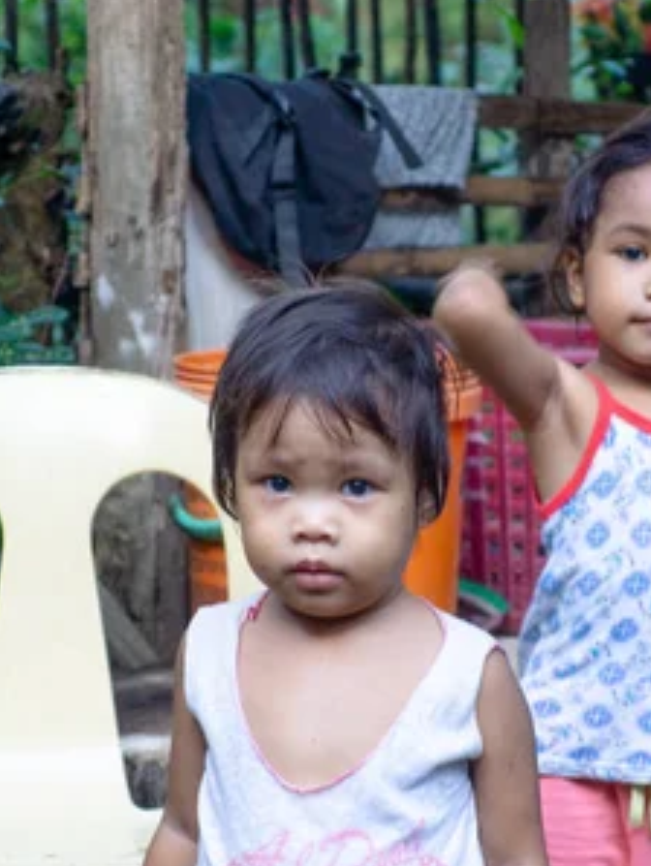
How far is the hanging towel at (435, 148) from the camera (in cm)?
421.9
